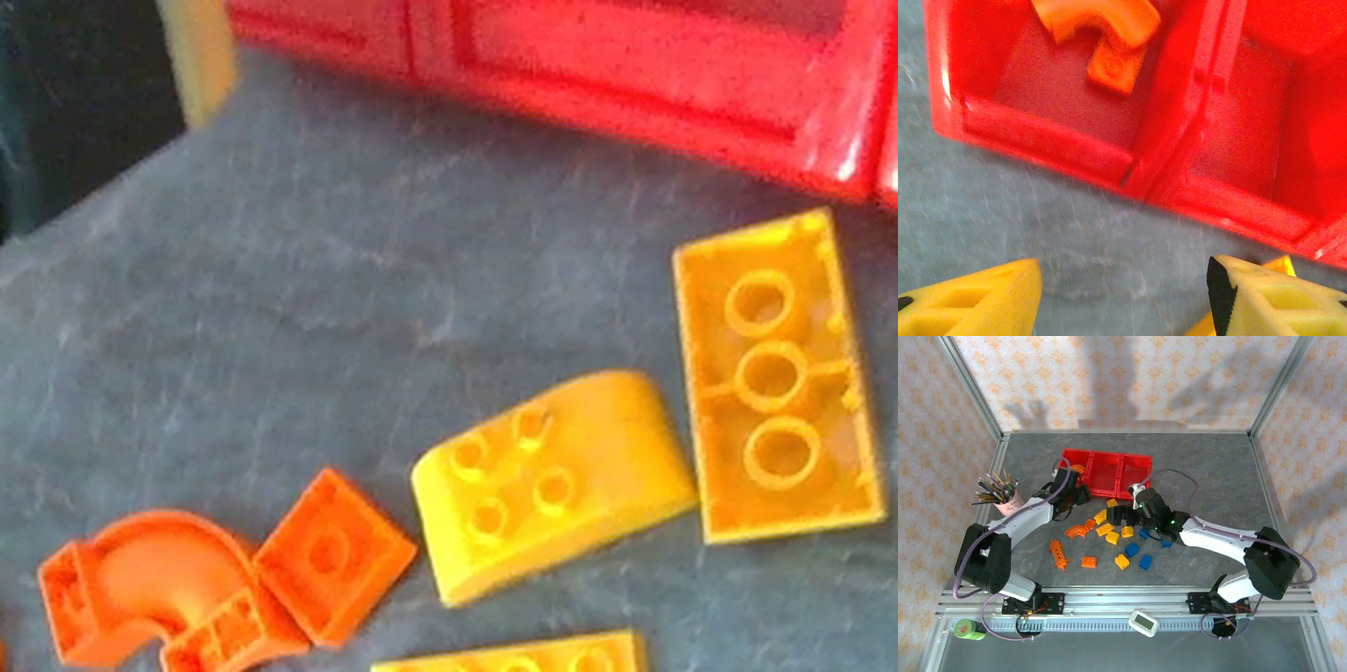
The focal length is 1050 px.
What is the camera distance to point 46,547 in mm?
321

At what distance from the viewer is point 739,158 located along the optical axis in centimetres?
22.2

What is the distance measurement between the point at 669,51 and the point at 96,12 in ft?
0.391

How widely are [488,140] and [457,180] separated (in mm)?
14

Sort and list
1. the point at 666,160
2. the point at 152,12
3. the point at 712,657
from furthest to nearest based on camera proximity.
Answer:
the point at 666,160
the point at 712,657
the point at 152,12

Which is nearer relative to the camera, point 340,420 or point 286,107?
point 340,420

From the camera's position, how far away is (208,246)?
33.7 centimetres

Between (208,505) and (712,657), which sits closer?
(712,657)

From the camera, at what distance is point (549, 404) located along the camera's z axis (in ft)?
0.757

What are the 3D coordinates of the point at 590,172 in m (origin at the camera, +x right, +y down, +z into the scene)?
(0.036, -0.042, 0.274)

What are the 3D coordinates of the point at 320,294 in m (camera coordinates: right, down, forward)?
(-0.038, -0.012, 0.304)

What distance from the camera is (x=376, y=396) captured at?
28.0cm

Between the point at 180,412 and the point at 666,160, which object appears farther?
the point at 180,412

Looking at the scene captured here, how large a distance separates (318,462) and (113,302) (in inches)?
4.51

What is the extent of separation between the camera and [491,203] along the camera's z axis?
0.286 metres

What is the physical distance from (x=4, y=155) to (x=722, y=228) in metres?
0.161

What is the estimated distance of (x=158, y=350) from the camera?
33.0 centimetres

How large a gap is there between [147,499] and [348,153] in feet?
0.398

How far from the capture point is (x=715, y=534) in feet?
0.650

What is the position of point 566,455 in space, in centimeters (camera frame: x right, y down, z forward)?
(2.5, 2.6, 22.5)

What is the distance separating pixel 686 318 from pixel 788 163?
0.119 feet

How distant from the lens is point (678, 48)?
8.85 inches

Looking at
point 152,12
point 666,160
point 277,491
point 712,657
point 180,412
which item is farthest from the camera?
point 180,412
